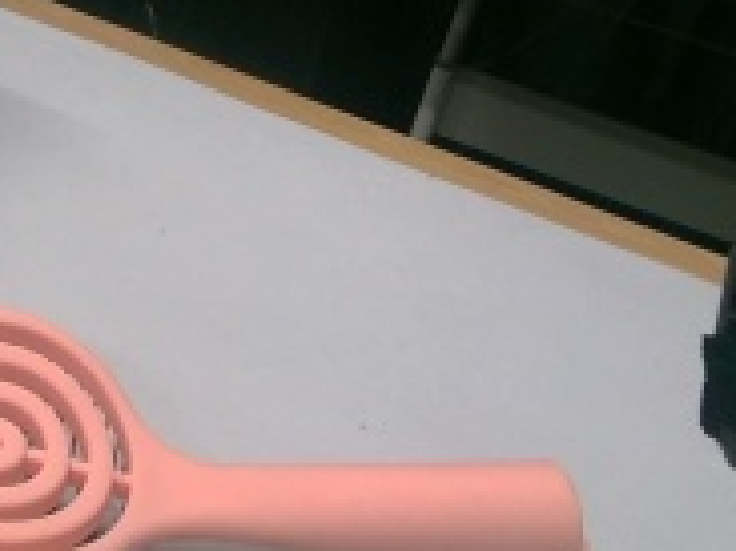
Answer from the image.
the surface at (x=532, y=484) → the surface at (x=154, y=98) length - 310 mm
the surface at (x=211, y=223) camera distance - 353 mm
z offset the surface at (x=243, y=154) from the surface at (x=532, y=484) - 203 mm
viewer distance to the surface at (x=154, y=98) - 448 mm
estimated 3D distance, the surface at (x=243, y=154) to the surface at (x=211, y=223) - 77 mm
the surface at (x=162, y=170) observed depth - 379 mm
